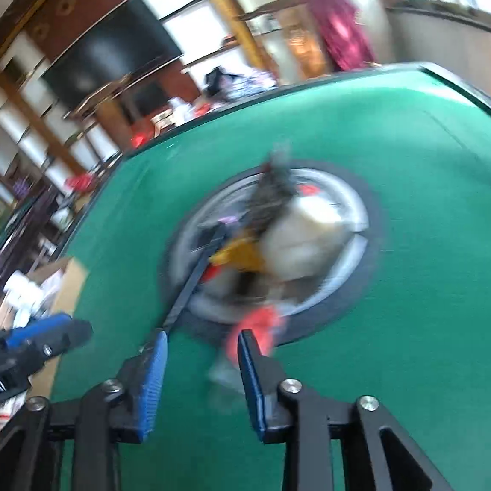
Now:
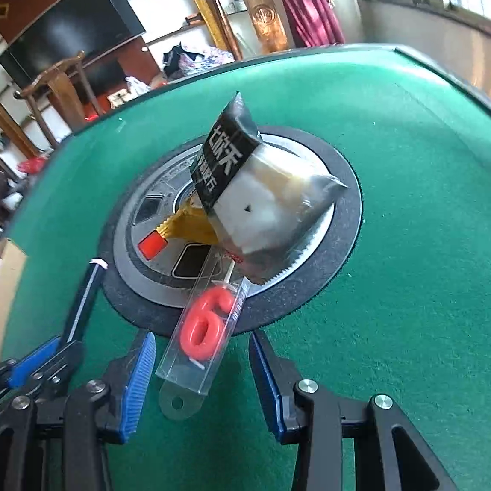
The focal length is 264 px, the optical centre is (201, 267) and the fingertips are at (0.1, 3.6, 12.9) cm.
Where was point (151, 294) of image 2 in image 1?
[204, 313]
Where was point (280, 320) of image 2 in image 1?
[311, 336]
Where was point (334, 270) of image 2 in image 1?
[358, 293]
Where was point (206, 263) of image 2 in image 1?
[254, 287]
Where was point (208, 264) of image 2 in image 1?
[255, 288]
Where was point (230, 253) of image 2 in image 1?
[277, 280]
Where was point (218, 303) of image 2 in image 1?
[260, 320]
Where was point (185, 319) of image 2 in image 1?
[233, 334]
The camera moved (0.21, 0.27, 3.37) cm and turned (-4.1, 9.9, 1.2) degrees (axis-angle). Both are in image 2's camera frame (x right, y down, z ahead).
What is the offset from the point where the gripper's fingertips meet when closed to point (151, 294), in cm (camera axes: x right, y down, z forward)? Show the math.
Match in image 1: (204, 313)
Lens distortion: small
With the camera's turn undone = (204, 313) rotated by (4.1, -9.9, -1.2) degrees = (159, 295)
Shift in x = 159 - 151 = 8 px, too small to triangulate
Depth ~ 18.5 cm
Right of the camera = (x - centre x) * depth / focal length = (151 - 201) * 18.5 / 264 = -3.5 cm
Down from the camera = (y - centre y) * depth / focal length = (294 - 267) * 18.5 / 264 = 1.9 cm
Offset = (right, down, depth) - fingertips = (-3.5, 1.9, 18.5) - (0.1, 3.6, 12.9) = (-3.6, -1.7, 5.6) cm
Between the fingers? no
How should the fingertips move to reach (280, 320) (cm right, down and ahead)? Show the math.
Match in image 1: (311, 336)
Lens distortion: too large to triangulate
Depth ~ 14.0 cm
Right of the camera ~ 4.4 cm
Down from the camera ~ 3.0 cm
Offset = (right, down, depth) - fingertips = (4.4, 3.0, 14.0) - (0.1, 3.6, 12.9) = (4.3, -0.6, 1.1) cm
Between the fingers? maybe
